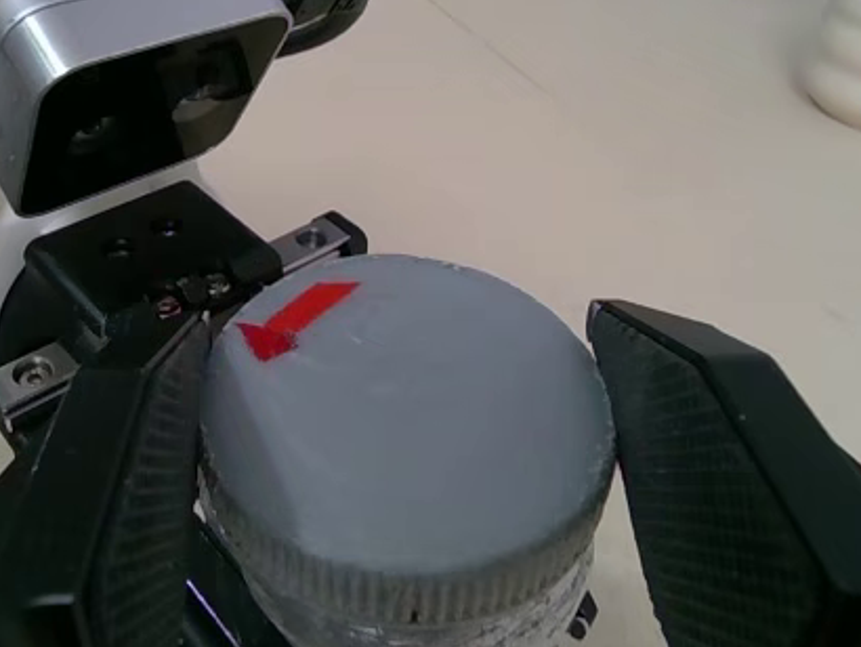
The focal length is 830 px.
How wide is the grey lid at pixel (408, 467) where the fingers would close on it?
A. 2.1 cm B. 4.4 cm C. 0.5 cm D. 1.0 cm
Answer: B. 4.4 cm
